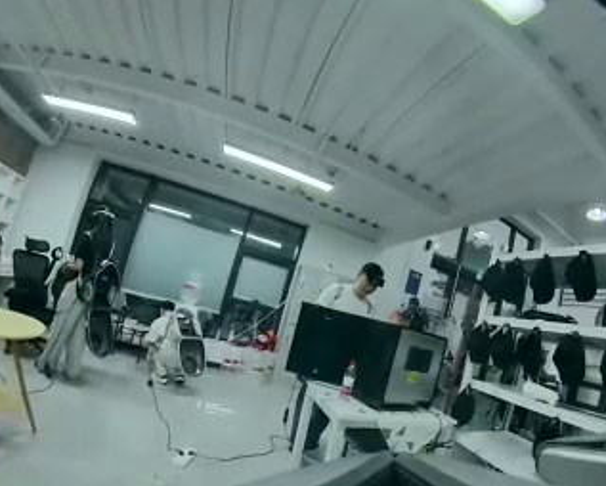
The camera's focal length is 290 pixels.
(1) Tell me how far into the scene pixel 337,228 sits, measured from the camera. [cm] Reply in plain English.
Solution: Pixel 337,228 is at a depth of 501.1 cm.
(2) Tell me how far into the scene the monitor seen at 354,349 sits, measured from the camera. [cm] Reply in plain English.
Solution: The monitor seen at 354,349 is at a depth of 161.2 cm.
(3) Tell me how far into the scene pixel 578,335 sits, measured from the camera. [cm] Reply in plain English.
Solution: Pixel 578,335 is at a depth of 86.6 cm.
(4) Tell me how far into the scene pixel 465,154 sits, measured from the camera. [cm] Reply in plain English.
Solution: Pixel 465,154 is at a depth of 237.7 cm.
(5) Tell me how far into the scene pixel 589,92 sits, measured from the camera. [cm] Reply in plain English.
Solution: Pixel 589,92 is at a depth of 119.9 cm.
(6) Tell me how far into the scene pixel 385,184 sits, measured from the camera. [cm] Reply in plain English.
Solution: Pixel 385,184 is at a depth of 307.5 cm.
